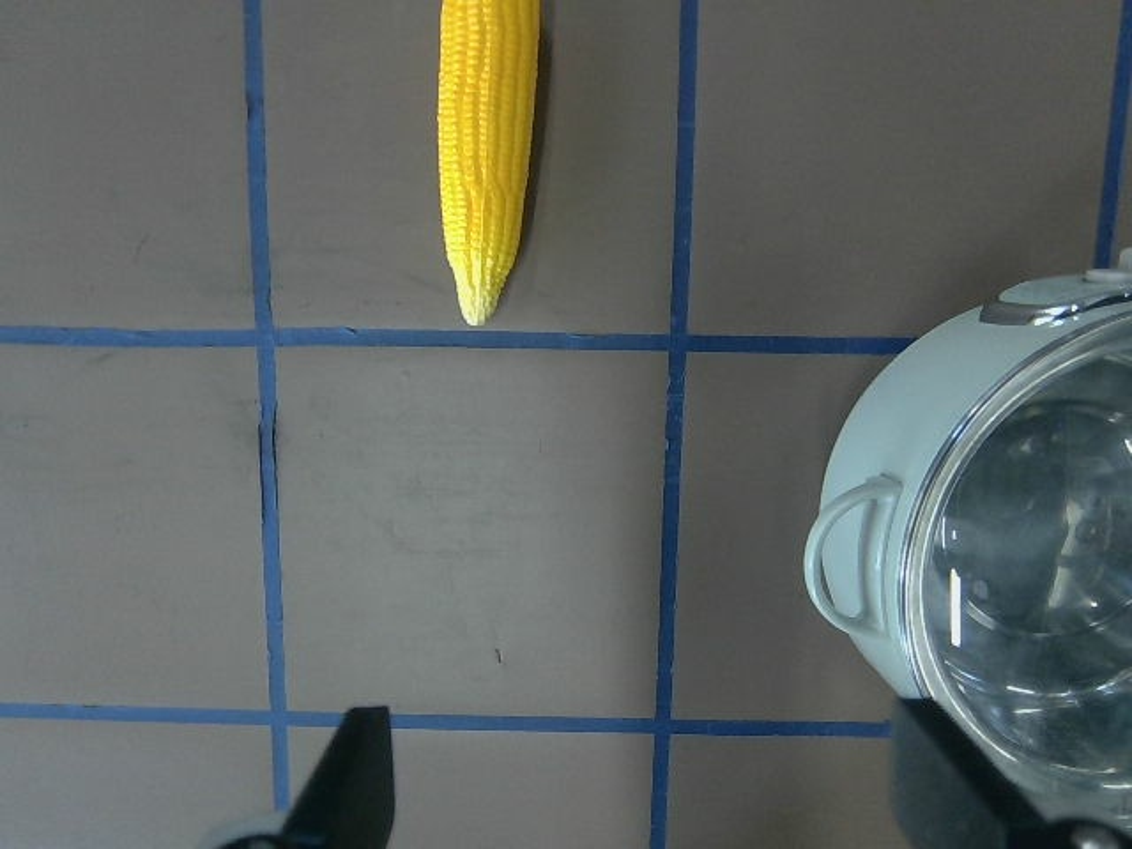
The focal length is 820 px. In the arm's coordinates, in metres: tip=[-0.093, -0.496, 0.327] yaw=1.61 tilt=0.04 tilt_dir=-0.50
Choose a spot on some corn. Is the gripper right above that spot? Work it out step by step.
Corn: at (489, 36)
Where the gripper would land: (602, 449)
Error right in the picture ≈ -0.057 m
Error up in the picture ≈ 0.216 m
Picture right, in the arm's axes = (cos(yaw), sin(yaw)) = (cos(1.61), sin(1.61)) = (-0.039, 0.999)
Picture up, in the arm's axes = (-sin(yaw), cos(yaw)) = (-0.999, -0.039)
Move = error right × picture right + error up × picture up = -0.057 × (-0.039, 0.999) + 0.216 × (-0.999, -0.039) = (-0.214, -0.065) m
New position = tip + move = (-0.093, -0.496) + (-0.214, -0.065) = (-0.307, -0.561) m
Distance to move = √((-0.214)² + (-0.065)²) = 0.224 m
Lined up (within 0.02 m)? 0.224 ≥ 0.02, so no
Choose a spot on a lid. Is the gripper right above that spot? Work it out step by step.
Lid: at (1019, 540)
Where the gripper would land: (602, 449)
Error right in the picture ≈ 0.223 m
Error up in the picture ≈ -0.042 m
Picture right, in the arm's axes = (cos(yaw), sin(yaw)) = (cos(1.61), sin(1.61)) = (-0.039, 0.999)
Picture up, in the arm's axes = (-sin(yaw), cos(yaw)) = (-0.999, -0.039)
Move = error right × picture right + error up × picture up = 0.223 × (-0.039, 0.999) + (-0.042) × (-0.999, -0.039) = (0.033, 0.224) m
New position = tip + move = (-0.093, -0.496) + (0.033, 0.224) = (-0.060, -0.272) m
Distance to move = √(0.033² + 0.224²) = 0.226 m
Lined up (within 0.02 m)? 0.226 ≥ 0.02, so no
